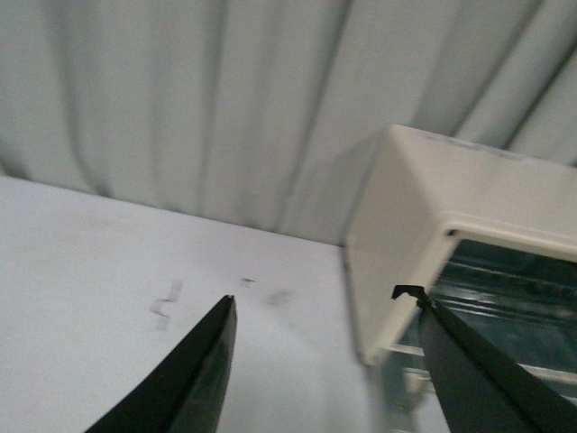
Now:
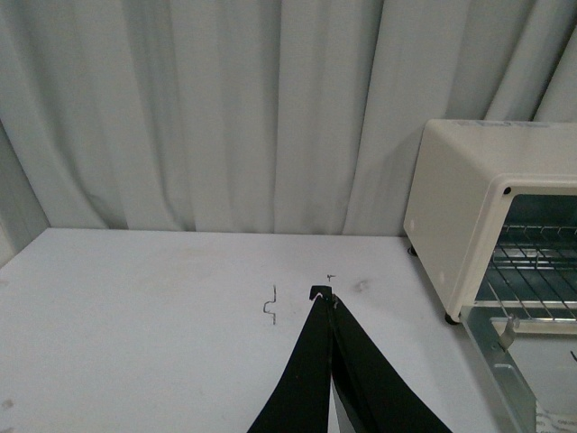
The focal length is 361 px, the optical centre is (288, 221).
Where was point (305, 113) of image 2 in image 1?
[249, 85]
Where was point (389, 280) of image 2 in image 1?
[313, 296]
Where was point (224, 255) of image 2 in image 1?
[134, 234]
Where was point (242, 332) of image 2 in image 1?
[120, 333]
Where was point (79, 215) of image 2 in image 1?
out of view
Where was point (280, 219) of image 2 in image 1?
[209, 203]
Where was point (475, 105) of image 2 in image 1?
[448, 119]
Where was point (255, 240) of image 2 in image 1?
[177, 221]
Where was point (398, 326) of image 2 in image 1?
[306, 355]
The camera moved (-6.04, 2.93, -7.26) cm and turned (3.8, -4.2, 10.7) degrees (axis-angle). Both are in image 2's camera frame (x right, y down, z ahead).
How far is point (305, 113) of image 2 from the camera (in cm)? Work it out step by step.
In image 1: (249, 85)
Lens distortion: small
Without the rotation = (249, 85) rotated by (-3.8, 4.2, -10.7) degrees = (254, 119)
Disparity in x = 254 - 305 = -51 px
Pixels from centre = 254 - 288 = -34 px
Depth = (focal length × move right - pixels from centre × move ahead) / disparity = (361 × (-6.04) - (-34) × (-7.26)) / (-51) = (-2180.44 - 246.84) / (-51) = -2427.28 / (-51) = 47.6 cm
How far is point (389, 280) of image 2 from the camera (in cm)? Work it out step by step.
In image 1: (313, 296)
Lens distortion: small
Without the rotation = (313, 296) rotated by (-3.8, 4.2, -10.7) degrees = (356, 313)
Disparity in x = 356 - 389 = -33 px
Pixels from centre = 356 - 288 = 68 px
Depth = (focal length × move right - pixels from centre × move ahead) / disparity = (361 × (-6.04) - 68 × (-7.26)) / (-33) = (-2180.44 - (-493.68)) / (-33) = -1686.76 / (-33) = 51.1 cm
